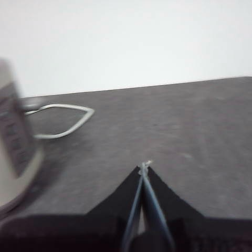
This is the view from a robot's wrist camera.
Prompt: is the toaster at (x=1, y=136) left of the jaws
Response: yes

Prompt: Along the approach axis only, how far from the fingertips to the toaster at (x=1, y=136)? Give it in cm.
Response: about 13.6 centimetres

